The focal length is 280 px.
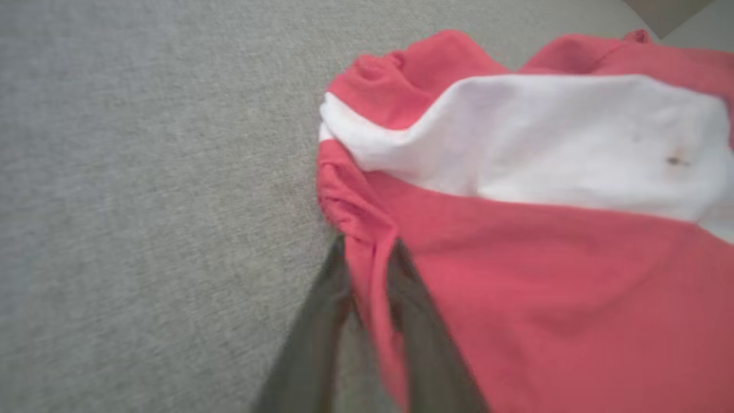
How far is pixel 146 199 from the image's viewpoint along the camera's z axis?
90mm

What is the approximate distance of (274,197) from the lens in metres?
0.10

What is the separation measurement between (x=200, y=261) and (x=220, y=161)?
0.120 feet

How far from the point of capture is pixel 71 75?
95 millimetres

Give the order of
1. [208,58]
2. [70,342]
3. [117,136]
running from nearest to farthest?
[70,342], [117,136], [208,58]

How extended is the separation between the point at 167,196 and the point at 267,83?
6.2cm

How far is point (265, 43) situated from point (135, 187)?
0.08m

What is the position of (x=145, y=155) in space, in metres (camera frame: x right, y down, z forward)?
(-0.076, -0.022, 0.094)

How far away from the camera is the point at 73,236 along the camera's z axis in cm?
8.0

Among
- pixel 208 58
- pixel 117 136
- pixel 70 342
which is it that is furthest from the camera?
pixel 208 58

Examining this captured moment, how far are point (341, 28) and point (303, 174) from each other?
91 millimetres

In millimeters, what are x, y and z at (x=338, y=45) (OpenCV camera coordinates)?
(-14, -88, 140)

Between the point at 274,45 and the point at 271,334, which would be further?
the point at 274,45

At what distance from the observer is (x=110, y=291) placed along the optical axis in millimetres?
79

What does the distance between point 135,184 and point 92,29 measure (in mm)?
72

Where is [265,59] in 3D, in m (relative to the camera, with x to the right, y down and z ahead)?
(-0.045, -0.071, 0.123)

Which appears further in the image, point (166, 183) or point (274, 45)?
point (274, 45)

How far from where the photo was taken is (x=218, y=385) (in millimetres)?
81

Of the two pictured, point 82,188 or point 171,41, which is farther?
point 171,41

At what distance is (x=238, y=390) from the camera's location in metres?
0.08

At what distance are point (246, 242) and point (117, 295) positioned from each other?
1.51 inches

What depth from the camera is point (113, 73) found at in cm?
10.0

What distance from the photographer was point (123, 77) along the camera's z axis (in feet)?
0.33
